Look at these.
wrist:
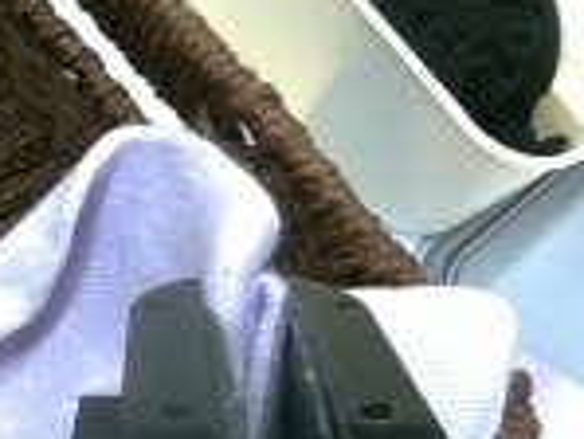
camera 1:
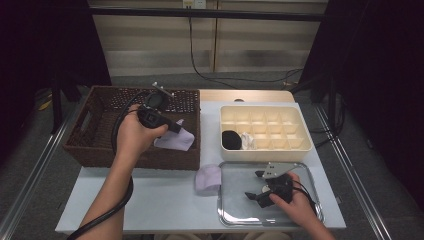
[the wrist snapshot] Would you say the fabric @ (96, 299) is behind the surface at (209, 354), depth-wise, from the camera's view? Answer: yes
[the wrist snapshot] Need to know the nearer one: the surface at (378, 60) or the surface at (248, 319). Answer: the surface at (248, 319)
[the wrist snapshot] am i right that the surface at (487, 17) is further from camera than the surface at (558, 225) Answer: no
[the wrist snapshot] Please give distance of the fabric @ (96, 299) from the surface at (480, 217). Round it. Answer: approx. 23 cm
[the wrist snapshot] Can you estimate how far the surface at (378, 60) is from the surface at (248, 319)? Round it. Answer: approx. 17 cm
